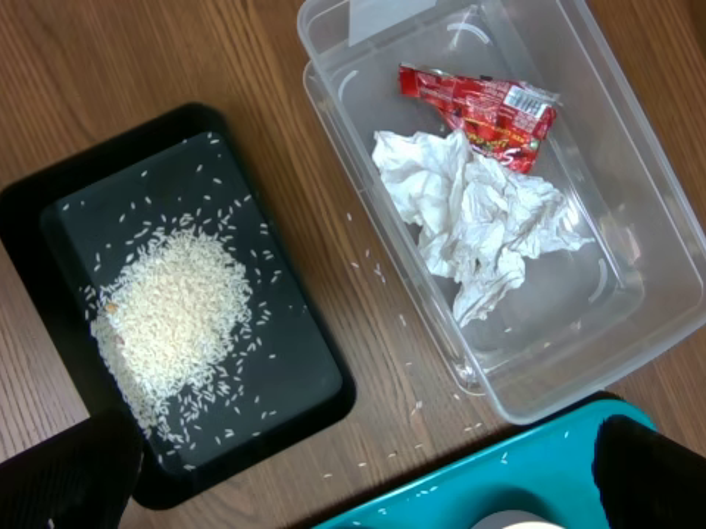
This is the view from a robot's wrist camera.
Locate the black tray near <300, 384> first; is the white napkin near <490, 212> on its left or right side in the image?
A. right
B. left
-> A
The white napkin near <490, 212> doesn't move. Which direction in the frame, up or down, does the red shiny snack wrapper have to travel to reach it?
A. down
B. up
-> A
moving the gripper 430 mm forward: do the fingertips end up past the teal tray near <530, 475>?
A. Yes
B. No
-> A
Would a person carrying the teal tray near <530, 475> over to the black tray near <300, 384> have to move it toward the right or the left side of the photo?
A. right
B. left
-> B
Hey, can you tell whether the gripper is left or right of the red shiny snack wrapper in this picture?
A. right
B. left
-> B
